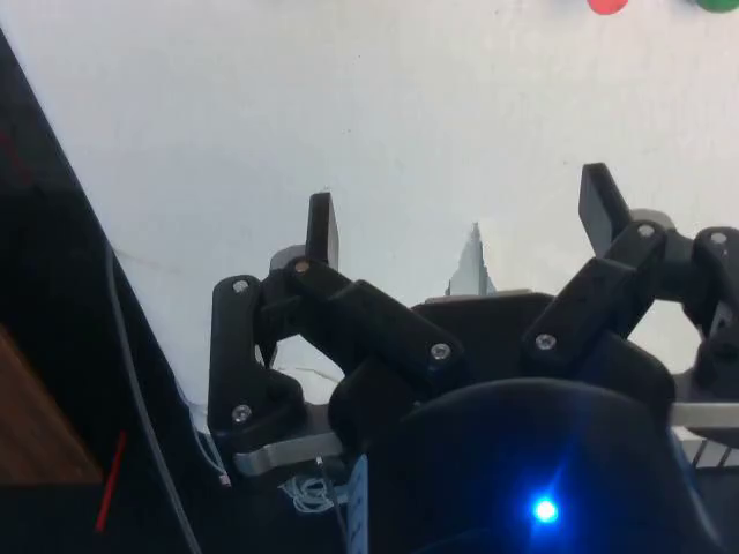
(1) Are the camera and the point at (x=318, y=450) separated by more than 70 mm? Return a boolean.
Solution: True
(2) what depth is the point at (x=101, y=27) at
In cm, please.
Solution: The point at (x=101, y=27) sits about 55.4 cm away.
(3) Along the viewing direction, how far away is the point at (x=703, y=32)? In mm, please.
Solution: Approximately 548 mm.
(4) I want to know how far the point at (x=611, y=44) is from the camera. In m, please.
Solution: 0.556 m or so.
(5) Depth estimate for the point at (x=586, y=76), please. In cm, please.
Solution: It's 57.7 cm away.
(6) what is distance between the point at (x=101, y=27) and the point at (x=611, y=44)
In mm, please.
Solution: I get 400 mm.
